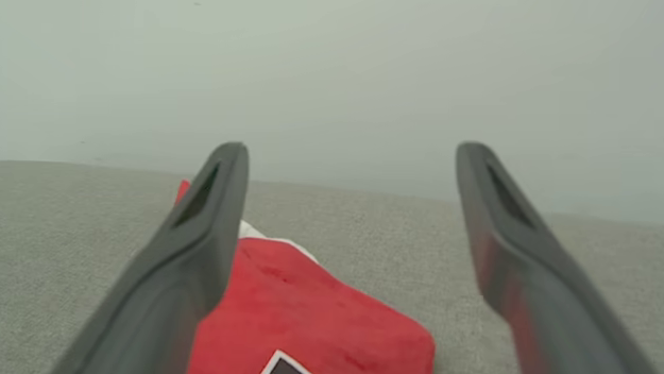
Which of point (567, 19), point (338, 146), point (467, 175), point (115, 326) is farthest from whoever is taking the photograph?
point (338, 146)

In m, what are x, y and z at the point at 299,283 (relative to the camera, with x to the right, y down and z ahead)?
(-0.017, 0.050, 0.277)

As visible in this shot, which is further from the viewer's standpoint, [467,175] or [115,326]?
[467,175]

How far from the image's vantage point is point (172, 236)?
8.5cm

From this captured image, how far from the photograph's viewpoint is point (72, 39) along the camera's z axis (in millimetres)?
777

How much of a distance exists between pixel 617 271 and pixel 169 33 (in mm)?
620

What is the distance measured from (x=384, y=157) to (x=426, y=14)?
194mm

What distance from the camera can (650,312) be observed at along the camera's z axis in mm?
323

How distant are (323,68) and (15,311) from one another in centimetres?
43.1

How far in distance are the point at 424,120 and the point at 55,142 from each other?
25.28 inches

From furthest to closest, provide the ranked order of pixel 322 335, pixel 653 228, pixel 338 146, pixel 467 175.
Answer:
pixel 338 146 > pixel 653 228 > pixel 322 335 > pixel 467 175

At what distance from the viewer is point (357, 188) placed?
28.16 inches

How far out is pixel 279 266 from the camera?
27.8 centimetres

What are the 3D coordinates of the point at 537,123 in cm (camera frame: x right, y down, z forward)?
(24.1, -7.4, 59.5)

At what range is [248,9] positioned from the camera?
2.152 feet

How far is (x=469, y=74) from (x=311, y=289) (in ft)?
1.333

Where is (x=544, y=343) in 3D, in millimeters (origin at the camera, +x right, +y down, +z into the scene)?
(28, 21, 70)

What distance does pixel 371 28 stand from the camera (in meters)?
0.612

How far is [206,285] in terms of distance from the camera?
8.6cm

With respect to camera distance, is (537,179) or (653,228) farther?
(537,179)

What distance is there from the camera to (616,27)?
0.523 metres

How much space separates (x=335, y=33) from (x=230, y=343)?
1.591 ft

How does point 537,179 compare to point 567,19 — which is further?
point 537,179
